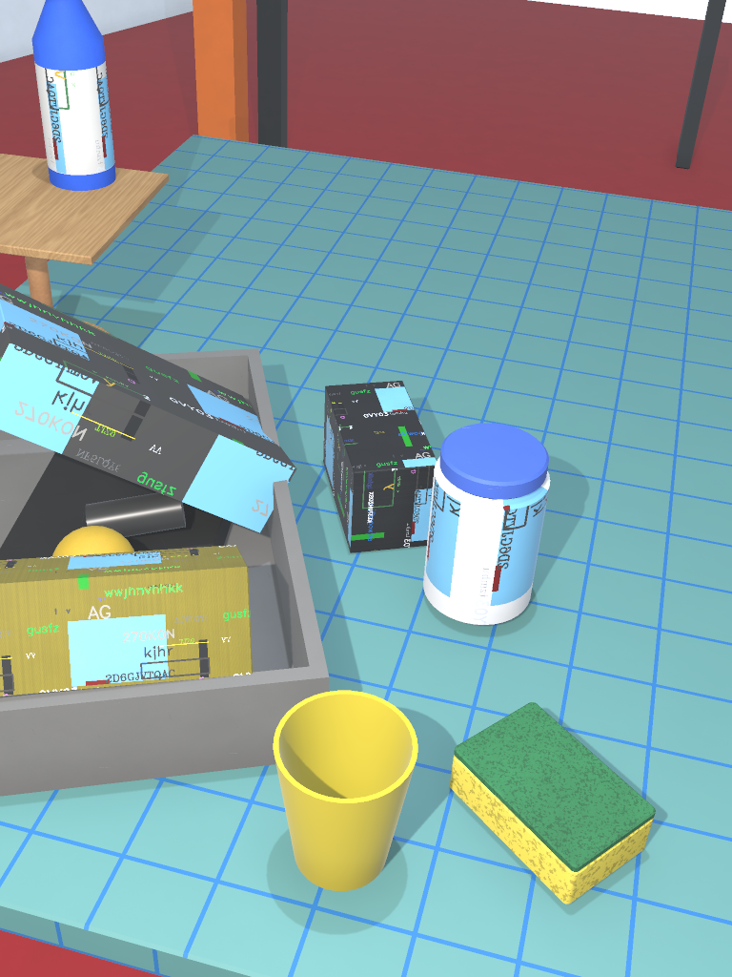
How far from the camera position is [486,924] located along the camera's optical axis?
0.65m

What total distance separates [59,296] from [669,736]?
2.611 feet

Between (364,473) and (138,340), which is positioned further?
(138,340)

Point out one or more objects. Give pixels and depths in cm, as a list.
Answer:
- cylinder (137, 514): 84.5 cm
- jar (485, 523): 78.5 cm

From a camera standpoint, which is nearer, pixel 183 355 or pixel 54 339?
pixel 54 339

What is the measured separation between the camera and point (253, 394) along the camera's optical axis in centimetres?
97.6

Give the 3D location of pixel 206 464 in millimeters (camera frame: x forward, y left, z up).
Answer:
(830, 115, 18)

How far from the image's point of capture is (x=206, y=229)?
1382 millimetres

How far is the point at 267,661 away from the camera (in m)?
0.81

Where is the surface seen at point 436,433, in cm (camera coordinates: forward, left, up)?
(105.1, -6.4, 5.0)

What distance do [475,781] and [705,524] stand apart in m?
0.37

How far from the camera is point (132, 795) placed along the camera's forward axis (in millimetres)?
714

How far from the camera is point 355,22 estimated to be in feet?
14.22

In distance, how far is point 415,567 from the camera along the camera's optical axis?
90.0cm

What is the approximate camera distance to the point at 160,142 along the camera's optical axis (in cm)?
325.3

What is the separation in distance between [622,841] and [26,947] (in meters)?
0.86

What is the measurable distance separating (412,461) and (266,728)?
25.3 cm

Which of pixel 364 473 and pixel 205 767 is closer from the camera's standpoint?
pixel 205 767
